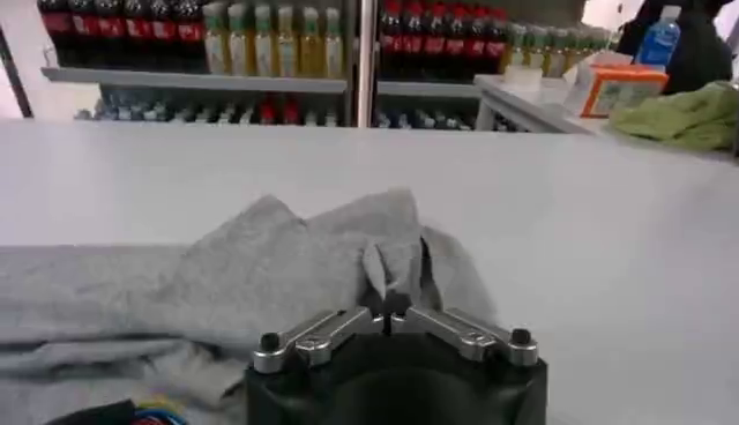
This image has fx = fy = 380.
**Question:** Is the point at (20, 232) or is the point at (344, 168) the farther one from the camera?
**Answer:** The point at (344, 168).

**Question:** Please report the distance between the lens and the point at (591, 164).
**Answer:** Roughly 508 millimeters.

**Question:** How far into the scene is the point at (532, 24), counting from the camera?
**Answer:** Roughly 1331 millimeters.

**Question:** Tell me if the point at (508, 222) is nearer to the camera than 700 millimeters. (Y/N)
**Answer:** Y.

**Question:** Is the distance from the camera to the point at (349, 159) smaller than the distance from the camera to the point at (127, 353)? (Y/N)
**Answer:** N.

